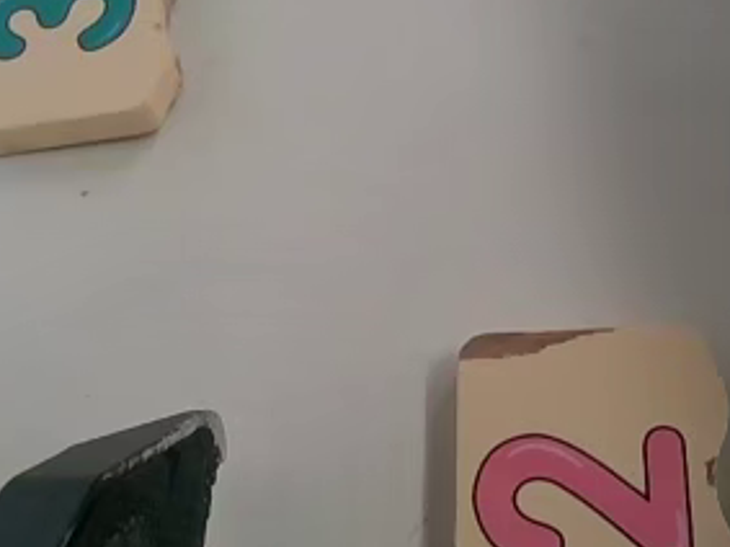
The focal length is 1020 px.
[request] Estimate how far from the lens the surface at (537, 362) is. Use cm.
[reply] It's 10.7 cm away.
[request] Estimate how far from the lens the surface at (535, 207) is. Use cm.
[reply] It's 12.9 cm away.
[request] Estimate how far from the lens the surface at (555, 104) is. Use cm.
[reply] It's 13.7 cm away.
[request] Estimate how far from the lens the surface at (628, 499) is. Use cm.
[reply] It's 9.8 cm away.
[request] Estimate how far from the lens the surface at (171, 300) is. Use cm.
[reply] It's 13.1 cm away.
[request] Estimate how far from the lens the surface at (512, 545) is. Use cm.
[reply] It's 9.8 cm away.
